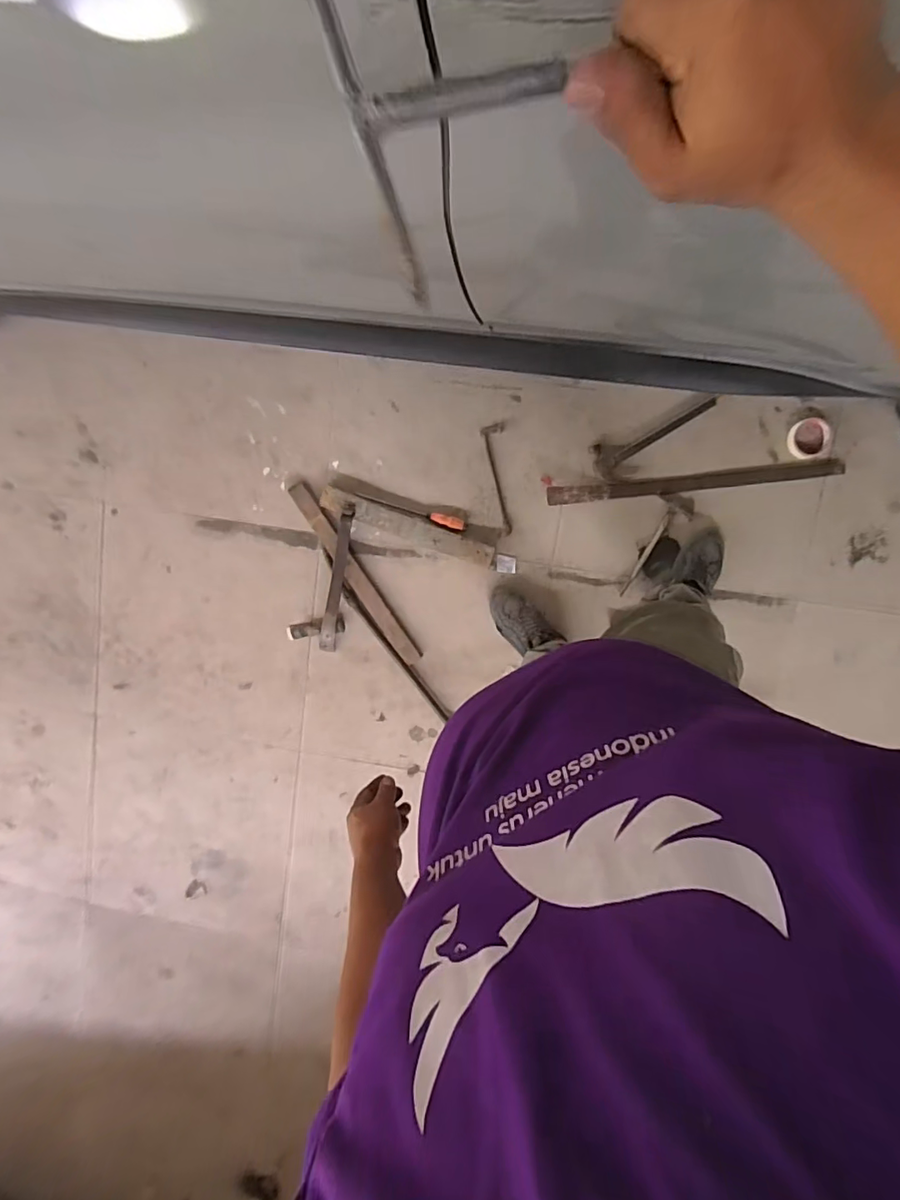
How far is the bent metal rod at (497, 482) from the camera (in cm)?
129.2
